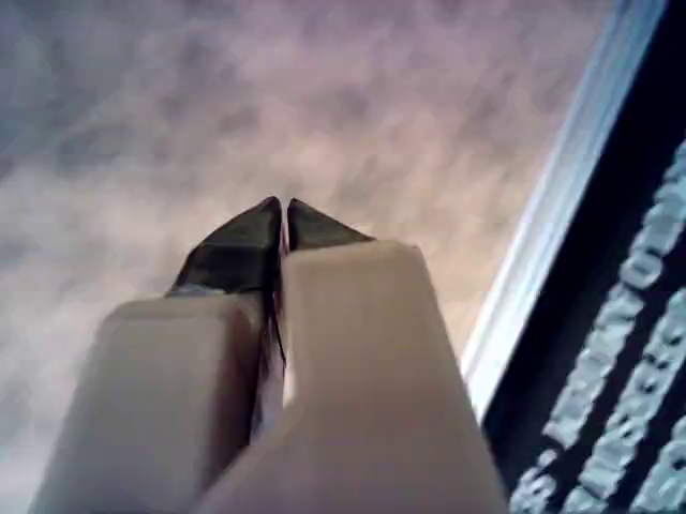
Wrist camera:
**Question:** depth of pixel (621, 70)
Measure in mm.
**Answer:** 410 mm

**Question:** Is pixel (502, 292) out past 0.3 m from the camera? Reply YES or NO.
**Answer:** YES

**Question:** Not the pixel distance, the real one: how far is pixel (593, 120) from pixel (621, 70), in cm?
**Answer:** 4.3 cm

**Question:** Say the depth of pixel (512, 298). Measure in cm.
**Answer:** 45.7 cm

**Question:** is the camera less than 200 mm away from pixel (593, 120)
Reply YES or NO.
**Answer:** NO

